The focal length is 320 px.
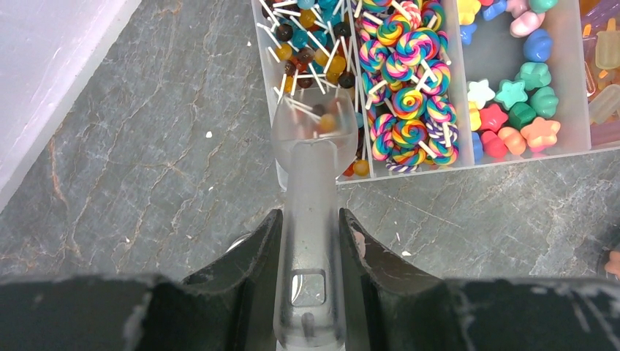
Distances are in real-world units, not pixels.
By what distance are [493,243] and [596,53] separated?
0.161 meters

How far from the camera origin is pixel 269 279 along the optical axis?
88 mm

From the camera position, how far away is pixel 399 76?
0.235m

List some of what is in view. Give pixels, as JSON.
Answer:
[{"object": "frosted translucent plastic scoop", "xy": [311, 140]}]

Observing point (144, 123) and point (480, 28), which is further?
point (144, 123)

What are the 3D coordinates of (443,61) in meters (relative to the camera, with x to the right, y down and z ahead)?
(0.098, -0.088, 0.239)

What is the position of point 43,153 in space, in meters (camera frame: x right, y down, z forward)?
(-0.321, -0.027, 0.371)

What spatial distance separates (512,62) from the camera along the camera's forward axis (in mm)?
253

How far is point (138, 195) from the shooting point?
347mm

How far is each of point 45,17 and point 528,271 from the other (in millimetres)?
502

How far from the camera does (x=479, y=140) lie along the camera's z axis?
0.250 metres

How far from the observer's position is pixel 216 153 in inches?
12.72

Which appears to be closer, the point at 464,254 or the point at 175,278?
the point at 464,254

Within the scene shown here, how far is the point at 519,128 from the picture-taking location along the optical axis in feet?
0.806

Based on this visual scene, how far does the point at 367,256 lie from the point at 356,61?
0.639 ft

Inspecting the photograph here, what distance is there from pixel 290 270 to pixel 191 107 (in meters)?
0.262

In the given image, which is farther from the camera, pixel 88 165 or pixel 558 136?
pixel 88 165

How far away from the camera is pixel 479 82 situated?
249 mm
